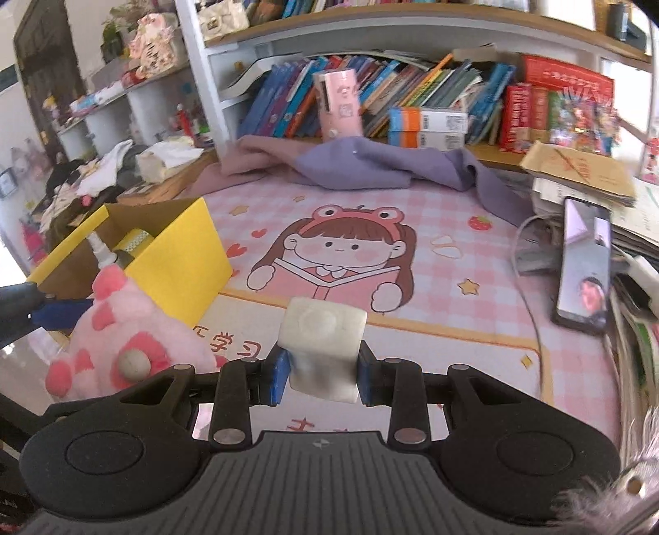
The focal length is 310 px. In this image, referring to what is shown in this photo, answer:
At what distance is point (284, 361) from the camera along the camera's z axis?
0.383 feet

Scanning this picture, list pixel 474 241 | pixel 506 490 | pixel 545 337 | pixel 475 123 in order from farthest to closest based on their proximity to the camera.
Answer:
pixel 475 123
pixel 474 241
pixel 545 337
pixel 506 490

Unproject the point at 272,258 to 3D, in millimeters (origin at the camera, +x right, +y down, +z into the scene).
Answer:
(-64, -22, 415)

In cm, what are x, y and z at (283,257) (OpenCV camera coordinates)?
(-4.8, -2.3, 41.1)

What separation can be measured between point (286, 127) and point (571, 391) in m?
0.733

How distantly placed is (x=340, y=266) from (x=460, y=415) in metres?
0.319

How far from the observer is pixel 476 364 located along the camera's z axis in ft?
0.821

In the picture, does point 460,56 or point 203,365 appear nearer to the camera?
point 203,365

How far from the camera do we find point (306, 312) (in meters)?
0.131

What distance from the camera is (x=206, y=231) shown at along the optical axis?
0.341 m

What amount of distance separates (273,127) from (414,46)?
39.7cm

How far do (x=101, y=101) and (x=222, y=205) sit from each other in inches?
34.01

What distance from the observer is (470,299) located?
0.308 meters

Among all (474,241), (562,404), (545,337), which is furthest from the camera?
(474,241)

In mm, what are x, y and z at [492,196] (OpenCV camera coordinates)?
(274, -123, 420)

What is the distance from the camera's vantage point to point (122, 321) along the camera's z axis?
0.401 ft

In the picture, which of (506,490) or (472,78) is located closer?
(506,490)

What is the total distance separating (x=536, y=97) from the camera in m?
0.422

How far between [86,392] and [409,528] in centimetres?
13.8

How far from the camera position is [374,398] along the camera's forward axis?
0.308 feet

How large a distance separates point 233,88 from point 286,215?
0.381 metres

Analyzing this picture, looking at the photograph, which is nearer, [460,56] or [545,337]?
[545,337]

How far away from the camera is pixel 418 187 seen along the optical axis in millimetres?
501
